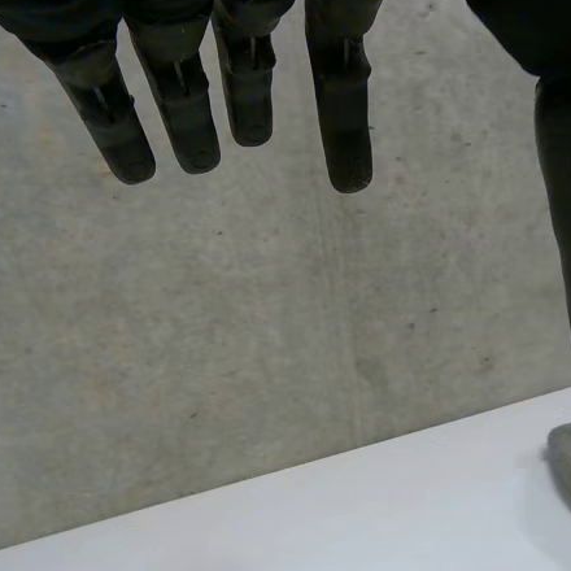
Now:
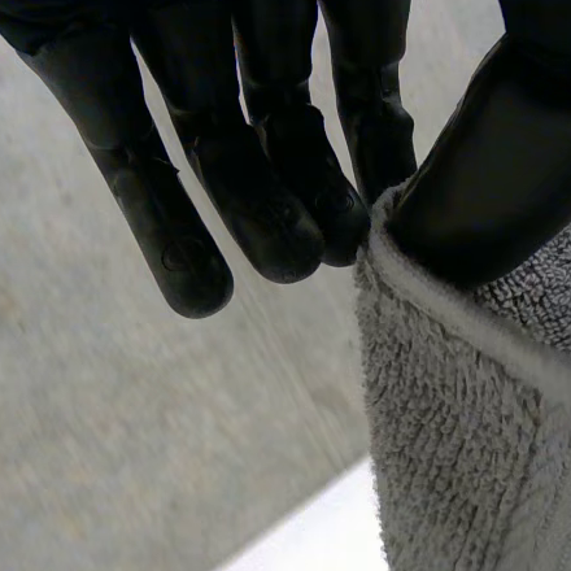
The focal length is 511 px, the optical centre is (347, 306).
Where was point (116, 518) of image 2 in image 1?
[138, 406]
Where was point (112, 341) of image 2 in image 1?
[190, 241]
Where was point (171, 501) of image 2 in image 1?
[193, 410]
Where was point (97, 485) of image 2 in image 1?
[132, 370]
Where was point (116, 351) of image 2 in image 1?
[191, 251]
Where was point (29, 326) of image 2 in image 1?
[121, 198]
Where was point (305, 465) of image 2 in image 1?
[326, 425]
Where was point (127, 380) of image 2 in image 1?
[192, 283]
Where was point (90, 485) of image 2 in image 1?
[125, 368]
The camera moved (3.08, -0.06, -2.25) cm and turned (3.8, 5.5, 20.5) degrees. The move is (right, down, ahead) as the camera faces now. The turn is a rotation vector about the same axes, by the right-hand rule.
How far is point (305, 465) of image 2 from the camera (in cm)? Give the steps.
In image 1: (326, 425)
Lens distortion: small
Without the rotation = (326, 425) rotated by (-3.8, -5.5, -20.5) degrees = (327, 470)
Parallax in x = 327 − 305 = 22 px
Pixels from centre = 327 − 347 = -20 px
Depth = (focal length × move right − pixels from centre × move ahead) / parallax = (511 × 3.08 − (-20) × (-2.25)) / 22 = (1573.88 − 45) / 22 = 1528.88 / 22 = 69.5 cm
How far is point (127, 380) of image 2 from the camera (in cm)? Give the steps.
In image 1: (192, 283)
Lens distortion: small
Without the rotation = (192, 283) rotated by (-3.8, -5.5, -20.5) degrees = (145, 383)
Parallax in x = 145 − 127 = 18 px
Pixels from centre = 145 − 347 = -202 px
Depth = (focal length × move right − pixels from centre × move ahead) / parallax = (511 × 3.08 − (-202) × (-2.25)) / 18 = (1573.88 − 454.5) / 18 = 1119.38 / 18 = 62.2 cm
